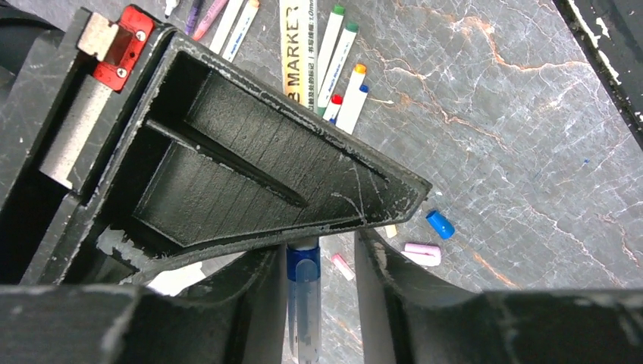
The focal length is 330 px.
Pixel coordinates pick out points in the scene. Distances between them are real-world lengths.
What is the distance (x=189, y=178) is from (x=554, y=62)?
0.288 metres

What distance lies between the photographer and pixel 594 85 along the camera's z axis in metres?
0.251

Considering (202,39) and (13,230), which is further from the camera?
(202,39)

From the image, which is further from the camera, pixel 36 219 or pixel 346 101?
pixel 346 101

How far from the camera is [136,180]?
0.096 metres

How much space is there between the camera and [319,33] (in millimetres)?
342

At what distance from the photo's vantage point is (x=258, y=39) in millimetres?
380

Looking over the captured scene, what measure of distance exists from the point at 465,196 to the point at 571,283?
0.133 m

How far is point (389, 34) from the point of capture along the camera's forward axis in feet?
1.012

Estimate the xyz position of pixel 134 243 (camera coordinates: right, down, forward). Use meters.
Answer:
(-0.057, 0.018, 0.097)

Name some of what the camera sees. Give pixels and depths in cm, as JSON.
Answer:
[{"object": "blue pen cap", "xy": [302, 277], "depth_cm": 11.3}, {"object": "thick yellow-labelled marker", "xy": [292, 53], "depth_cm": 9.4}, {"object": "loose blue cap", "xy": [440, 224], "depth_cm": 35.3}]

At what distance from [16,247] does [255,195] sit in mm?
71

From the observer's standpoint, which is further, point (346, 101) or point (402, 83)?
point (346, 101)

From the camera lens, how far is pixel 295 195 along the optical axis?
0.102 meters

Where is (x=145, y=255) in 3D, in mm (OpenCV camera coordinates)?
(-53, 22, 96)

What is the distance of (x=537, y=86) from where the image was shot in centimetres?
26.9

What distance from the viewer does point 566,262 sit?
317 millimetres
